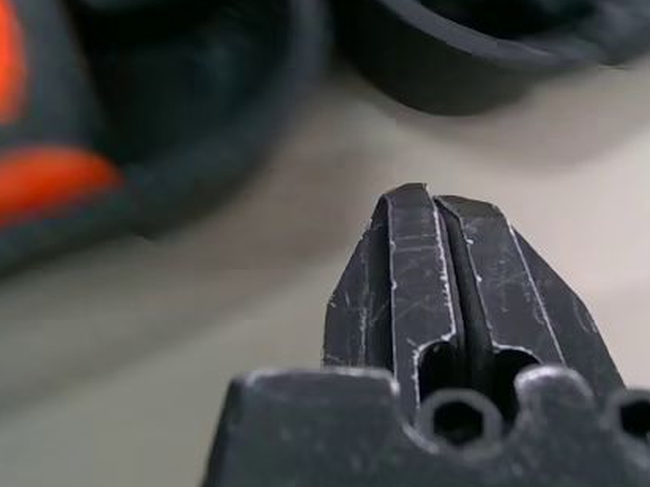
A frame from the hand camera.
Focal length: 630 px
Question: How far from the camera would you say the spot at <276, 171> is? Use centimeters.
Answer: 11.9 cm.

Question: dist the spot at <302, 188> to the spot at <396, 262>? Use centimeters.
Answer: 4.8 cm.

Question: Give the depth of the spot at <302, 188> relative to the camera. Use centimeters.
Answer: 11.8 cm.

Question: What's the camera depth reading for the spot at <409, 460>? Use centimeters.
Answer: 4.8 cm.

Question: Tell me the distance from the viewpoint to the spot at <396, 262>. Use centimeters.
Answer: 7.3 cm.

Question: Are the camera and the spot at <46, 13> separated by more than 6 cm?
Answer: Yes.

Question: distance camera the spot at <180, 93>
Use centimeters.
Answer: 10.7 cm.

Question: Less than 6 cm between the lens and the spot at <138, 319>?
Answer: No.

